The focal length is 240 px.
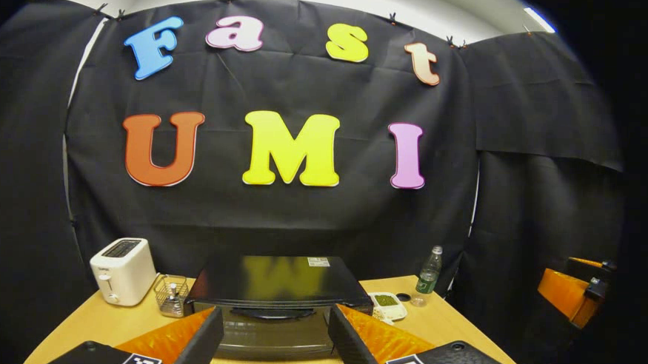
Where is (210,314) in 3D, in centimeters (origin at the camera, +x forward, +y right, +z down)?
(11.3, -6.8, 9.3)

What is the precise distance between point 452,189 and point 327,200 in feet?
1.97

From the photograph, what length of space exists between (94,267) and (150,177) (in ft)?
1.39

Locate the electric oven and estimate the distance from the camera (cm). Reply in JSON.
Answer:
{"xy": [275, 306], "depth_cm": 32.3}

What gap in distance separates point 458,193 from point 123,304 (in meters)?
1.35

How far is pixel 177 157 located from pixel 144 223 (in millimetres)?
300

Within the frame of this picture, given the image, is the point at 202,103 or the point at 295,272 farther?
the point at 202,103

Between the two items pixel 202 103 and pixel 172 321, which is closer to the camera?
pixel 172 321

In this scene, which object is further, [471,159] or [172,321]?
[471,159]

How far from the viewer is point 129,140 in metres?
0.62

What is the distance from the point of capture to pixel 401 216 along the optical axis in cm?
92.4

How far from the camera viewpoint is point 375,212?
0.90 m

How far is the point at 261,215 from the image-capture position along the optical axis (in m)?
0.80

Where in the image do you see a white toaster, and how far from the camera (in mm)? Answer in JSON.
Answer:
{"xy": [121, 271], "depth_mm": 378}

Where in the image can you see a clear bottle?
(427, 276)

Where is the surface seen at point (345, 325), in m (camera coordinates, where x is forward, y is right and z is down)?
(0.110, 0.016, 0.090)

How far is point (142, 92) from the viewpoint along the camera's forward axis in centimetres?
63.2

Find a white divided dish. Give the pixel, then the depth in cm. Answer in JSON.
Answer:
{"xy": [386, 305], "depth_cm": 58.6}

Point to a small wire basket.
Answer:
(173, 294)

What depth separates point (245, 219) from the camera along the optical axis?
2.556 ft

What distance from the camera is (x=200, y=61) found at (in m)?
0.71

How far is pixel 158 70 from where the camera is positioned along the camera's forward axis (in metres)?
0.65
